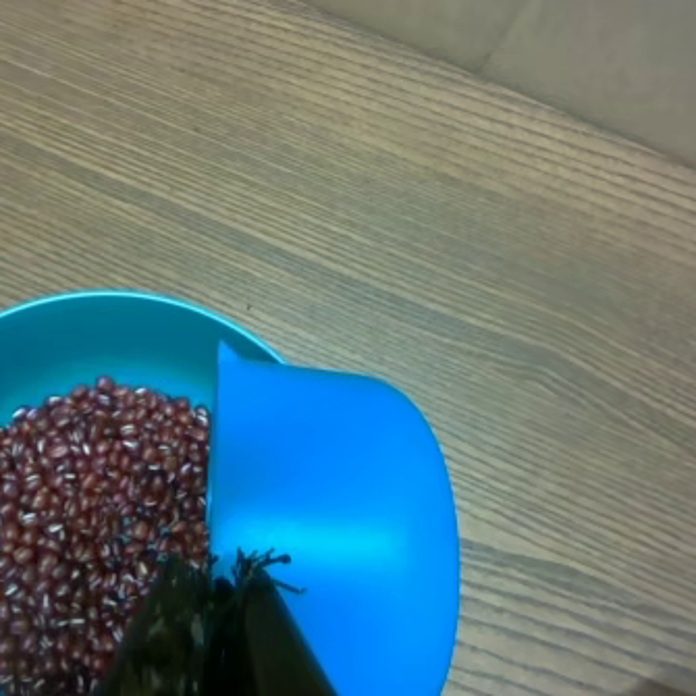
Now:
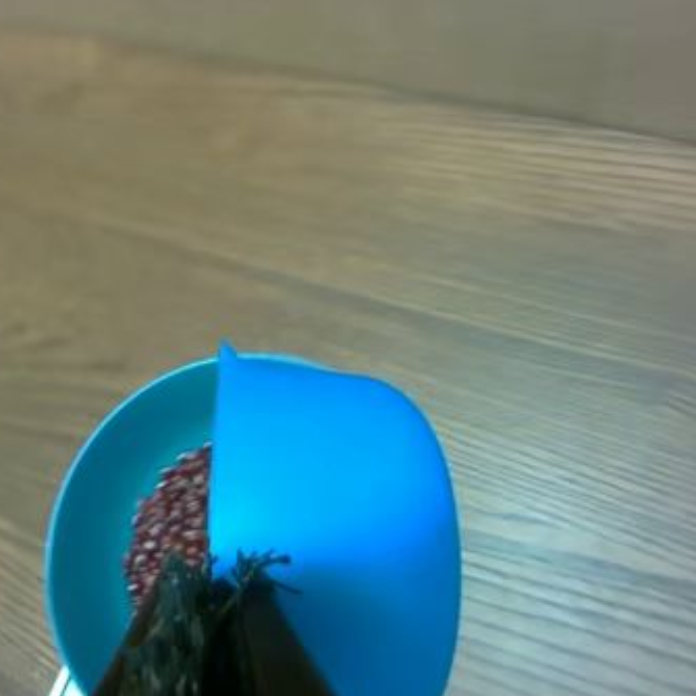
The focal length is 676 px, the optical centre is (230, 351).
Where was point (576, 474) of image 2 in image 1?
[453, 450]
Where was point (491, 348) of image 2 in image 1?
[376, 306]
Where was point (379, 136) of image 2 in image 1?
[269, 47]
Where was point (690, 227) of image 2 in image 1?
[571, 202]
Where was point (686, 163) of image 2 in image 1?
[572, 136]
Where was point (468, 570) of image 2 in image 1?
hidden
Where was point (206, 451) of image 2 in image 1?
[51, 408]
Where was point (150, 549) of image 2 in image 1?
out of view
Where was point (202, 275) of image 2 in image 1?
[46, 181]
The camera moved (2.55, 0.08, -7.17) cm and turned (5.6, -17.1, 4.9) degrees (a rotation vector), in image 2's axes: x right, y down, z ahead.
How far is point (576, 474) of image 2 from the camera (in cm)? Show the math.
In image 1: (453, 450)
Lens distortion: small
Corrected for the turn = (453, 450) rotated by (-5.6, 17.1, -4.9) degrees = (730, 509)
Shift in x = 730 - 576 = 154 px
Pixels from centre = 730 - 230 = 500 px
Depth = (focal length * move right - pixels from centre * move ahead) / shift = (676 * 2.55 - 500 * (-7.17)) / 154 = (1723.8 - (-3585)) / 154 = 5308.8 / 154 = 34.5 cm
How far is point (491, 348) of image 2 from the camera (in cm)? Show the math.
In image 1: (376, 306)
Lens distortion: small
Corrected for the turn = (376, 306) rotated by (-5.6, 17.1, -4.9) degrees = (606, 348)
Shift in x = 606 - 491 = 115 px
Pixels from centre = 606 - 230 = 376 px
Depth = (focal length * move right - pixels from centre * move ahead) / shift = (676 * 2.55 - 376 * (-7.17)) / 115 = (1723.8 - (-2695.92)) / 115 = 4419.72 / 115 = 38.4 cm
